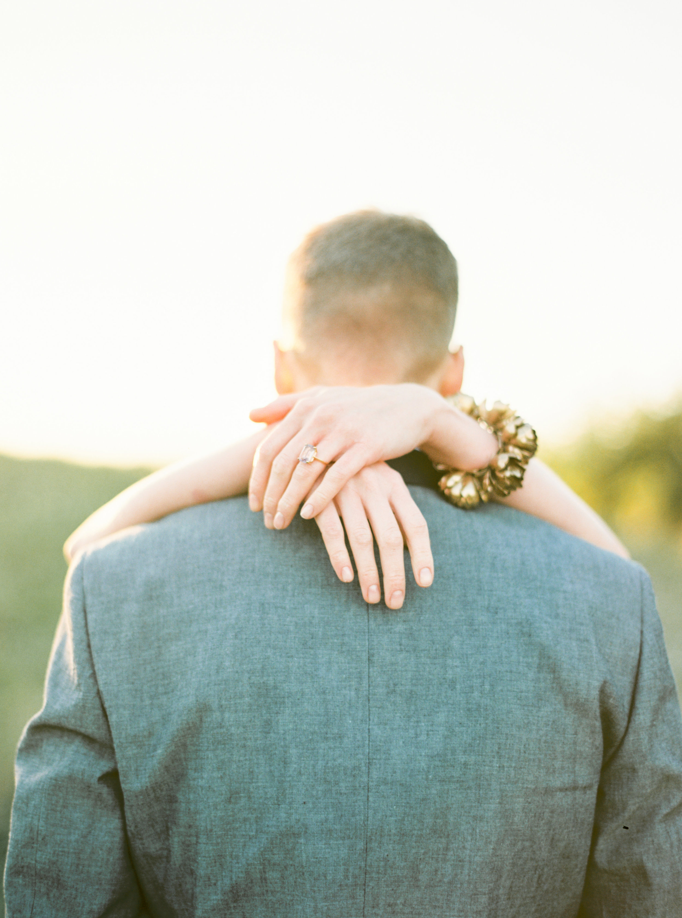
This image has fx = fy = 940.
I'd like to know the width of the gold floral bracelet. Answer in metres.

0.085 meters

